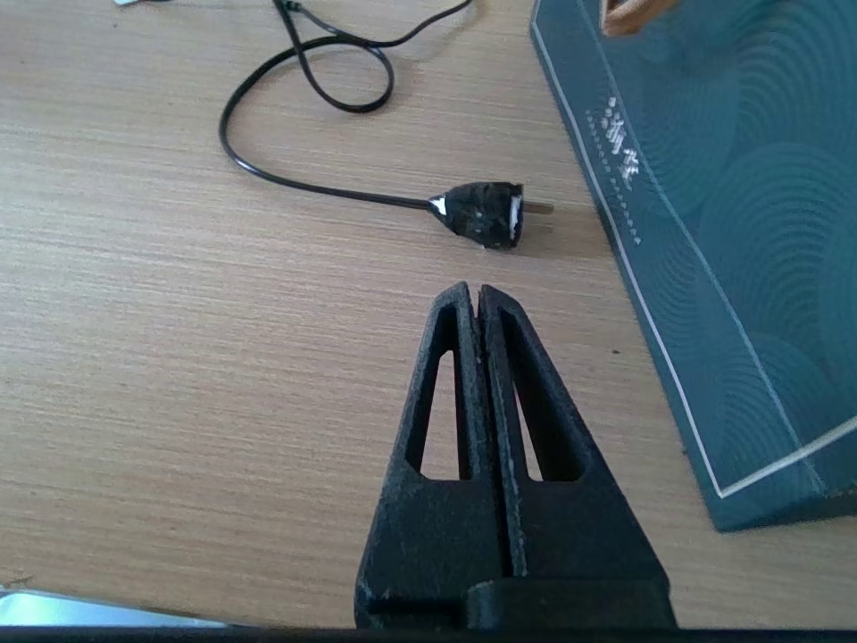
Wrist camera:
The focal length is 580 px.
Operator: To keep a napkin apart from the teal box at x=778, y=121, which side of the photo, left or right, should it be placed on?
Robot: left
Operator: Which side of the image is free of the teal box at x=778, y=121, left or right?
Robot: left
